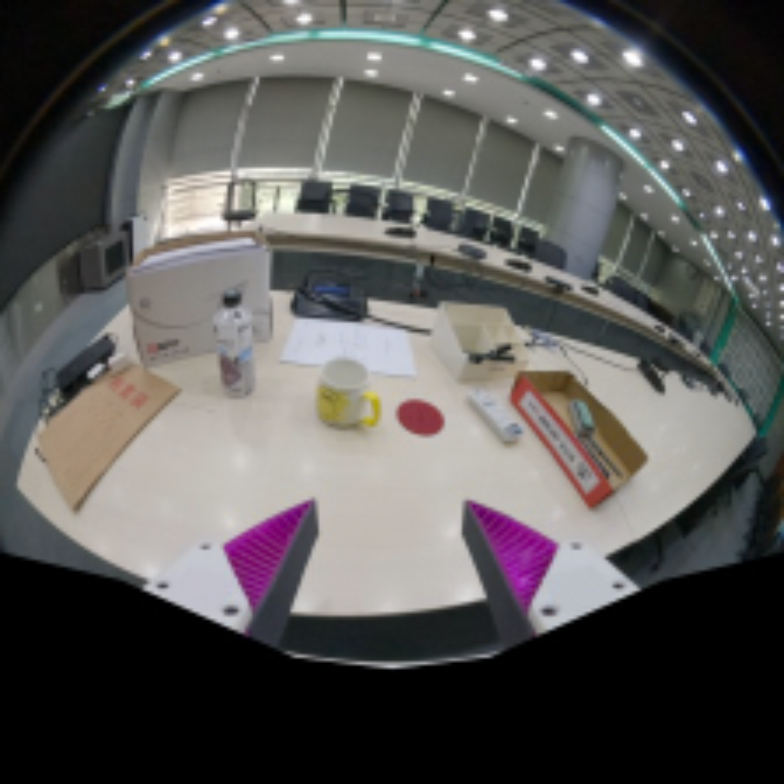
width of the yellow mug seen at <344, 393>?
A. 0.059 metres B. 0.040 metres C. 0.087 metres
C
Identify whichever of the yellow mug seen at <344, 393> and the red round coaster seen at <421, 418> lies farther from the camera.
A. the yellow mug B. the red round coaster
B
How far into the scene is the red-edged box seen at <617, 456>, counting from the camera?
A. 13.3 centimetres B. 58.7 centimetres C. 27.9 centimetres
B
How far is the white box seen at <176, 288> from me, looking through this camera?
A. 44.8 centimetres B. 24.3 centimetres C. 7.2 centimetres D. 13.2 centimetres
A
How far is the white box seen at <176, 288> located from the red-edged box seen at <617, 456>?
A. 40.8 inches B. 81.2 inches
A
